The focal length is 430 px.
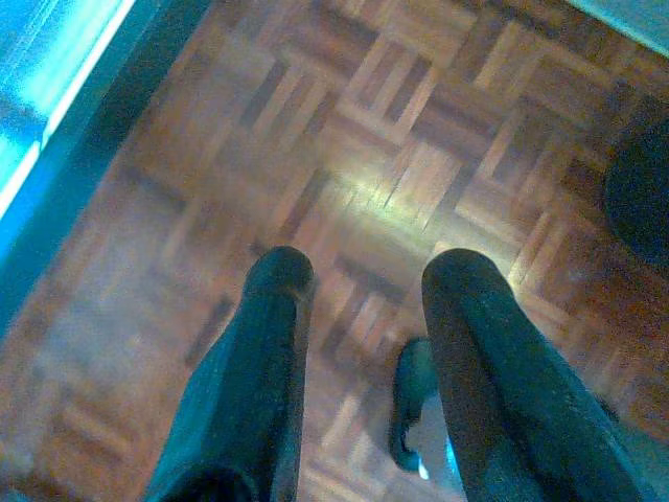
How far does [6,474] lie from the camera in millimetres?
635

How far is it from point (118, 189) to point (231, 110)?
21.8cm

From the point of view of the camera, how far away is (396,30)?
2.249 feet

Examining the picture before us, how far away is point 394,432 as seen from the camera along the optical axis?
616 mm

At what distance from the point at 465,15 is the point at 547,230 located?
14.66 inches

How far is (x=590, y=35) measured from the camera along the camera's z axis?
684mm

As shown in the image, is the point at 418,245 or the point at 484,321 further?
the point at 418,245

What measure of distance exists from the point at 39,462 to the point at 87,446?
0.075 m

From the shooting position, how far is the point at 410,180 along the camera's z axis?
67.0 cm

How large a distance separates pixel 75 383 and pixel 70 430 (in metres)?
0.070

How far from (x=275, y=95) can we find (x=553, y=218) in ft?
1.582

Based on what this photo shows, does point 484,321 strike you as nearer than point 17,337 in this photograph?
Yes

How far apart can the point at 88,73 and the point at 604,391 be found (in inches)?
35.21

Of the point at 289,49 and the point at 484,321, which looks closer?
the point at 484,321

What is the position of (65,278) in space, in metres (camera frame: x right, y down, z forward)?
(-0.427, 0.046, 0.657)

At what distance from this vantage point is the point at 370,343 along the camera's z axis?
2.133 ft

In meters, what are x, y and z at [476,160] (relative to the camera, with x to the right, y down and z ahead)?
(0.218, -0.141, 0.672)

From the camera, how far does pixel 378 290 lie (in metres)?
0.656

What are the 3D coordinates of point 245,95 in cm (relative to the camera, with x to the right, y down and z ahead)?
(-15.0, -24.6, 67.9)

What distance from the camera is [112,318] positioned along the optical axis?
653mm

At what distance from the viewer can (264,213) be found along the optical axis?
66.5 centimetres
